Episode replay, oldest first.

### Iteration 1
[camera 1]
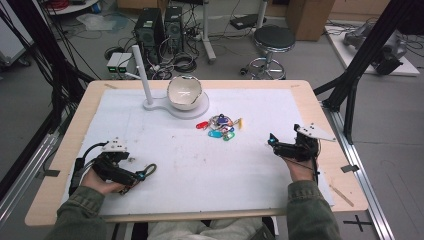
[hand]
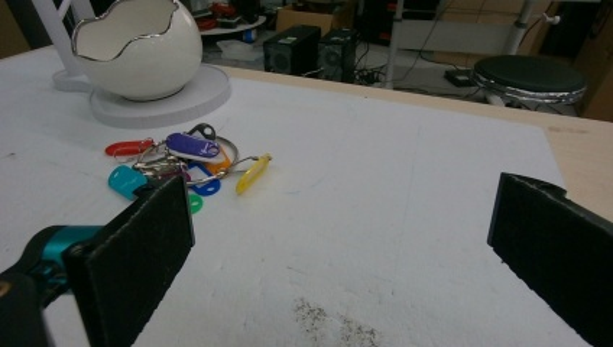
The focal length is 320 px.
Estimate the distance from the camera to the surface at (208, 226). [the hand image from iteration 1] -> The camera is 9.0 inches from the surface at (208, 226).

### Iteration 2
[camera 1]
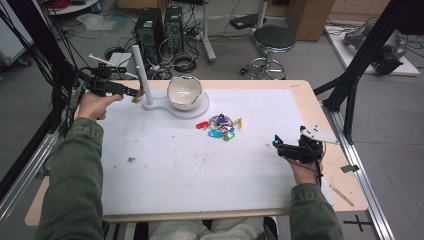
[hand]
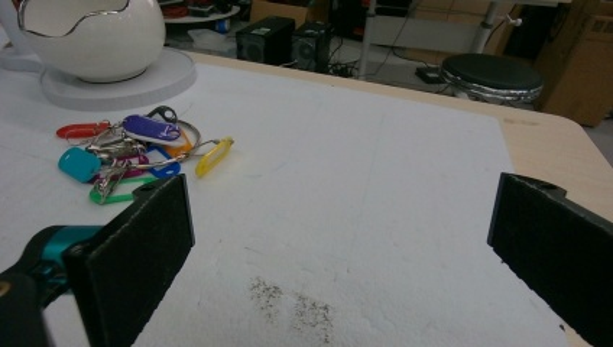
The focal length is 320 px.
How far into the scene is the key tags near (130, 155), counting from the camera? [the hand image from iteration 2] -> Estimated at 10.1 inches.
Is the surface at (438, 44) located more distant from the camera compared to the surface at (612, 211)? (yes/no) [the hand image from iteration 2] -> yes
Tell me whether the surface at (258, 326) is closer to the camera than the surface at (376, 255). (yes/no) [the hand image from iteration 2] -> yes
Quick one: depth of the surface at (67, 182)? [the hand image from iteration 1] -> I'd estimate 10.6 inches.
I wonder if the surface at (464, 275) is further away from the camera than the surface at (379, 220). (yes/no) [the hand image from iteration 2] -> no
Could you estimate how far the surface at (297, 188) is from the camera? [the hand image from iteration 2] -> Its depth is about 9.7 inches.
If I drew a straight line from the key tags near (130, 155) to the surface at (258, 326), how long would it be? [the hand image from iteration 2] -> roughly 7.0 inches
